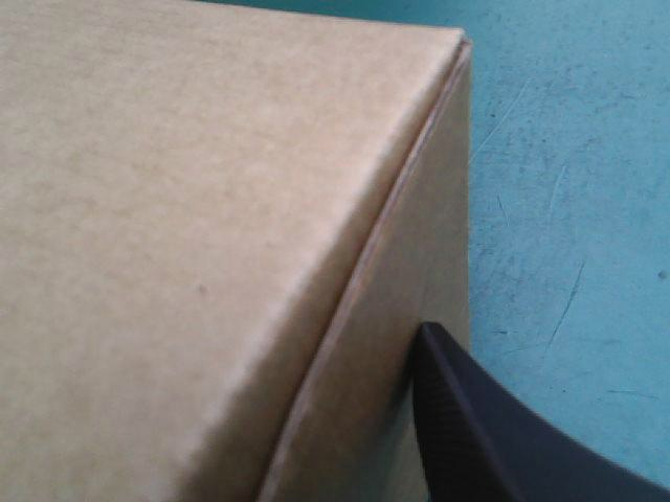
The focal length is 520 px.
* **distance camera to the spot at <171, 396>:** 6 centimetres
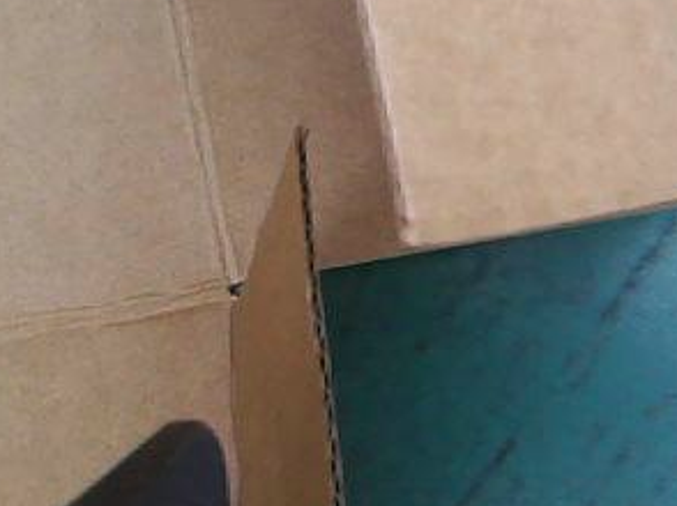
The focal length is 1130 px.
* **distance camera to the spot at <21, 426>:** 24 centimetres
